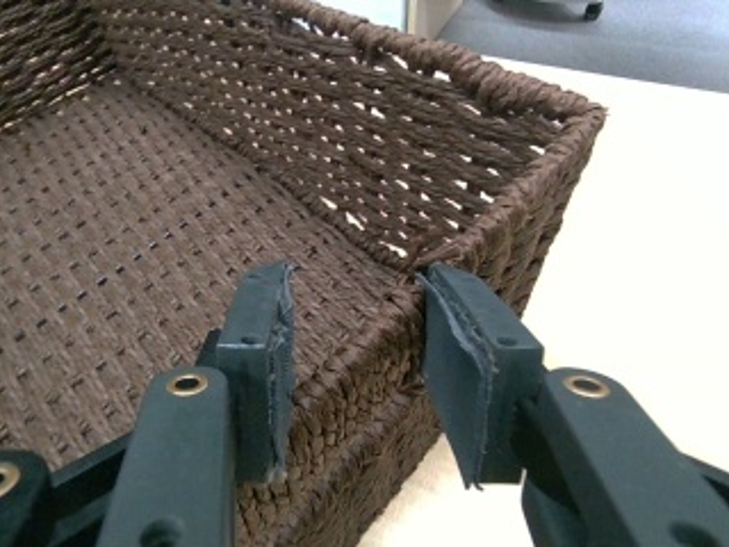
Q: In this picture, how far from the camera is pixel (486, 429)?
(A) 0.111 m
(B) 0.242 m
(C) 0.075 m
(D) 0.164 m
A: C
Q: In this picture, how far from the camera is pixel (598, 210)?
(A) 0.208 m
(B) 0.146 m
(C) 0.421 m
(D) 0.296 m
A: D
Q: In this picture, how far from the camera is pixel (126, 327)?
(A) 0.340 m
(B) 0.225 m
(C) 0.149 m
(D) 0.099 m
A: B
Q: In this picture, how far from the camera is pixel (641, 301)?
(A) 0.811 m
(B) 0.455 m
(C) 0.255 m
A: C
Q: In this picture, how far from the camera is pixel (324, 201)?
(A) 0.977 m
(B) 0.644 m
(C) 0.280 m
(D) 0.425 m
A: C
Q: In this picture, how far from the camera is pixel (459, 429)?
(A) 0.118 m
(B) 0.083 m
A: B
